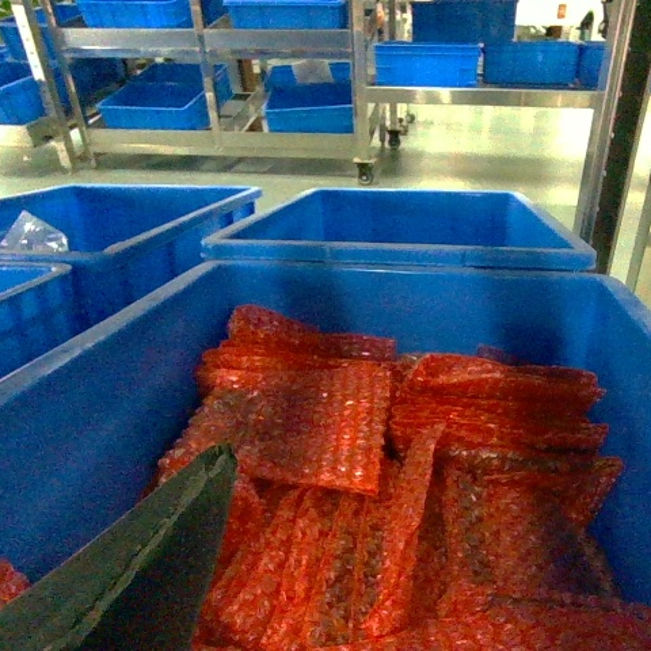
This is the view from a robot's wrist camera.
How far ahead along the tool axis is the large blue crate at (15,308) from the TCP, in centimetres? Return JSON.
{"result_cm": 27.9}
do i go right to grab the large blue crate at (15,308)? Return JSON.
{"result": false}
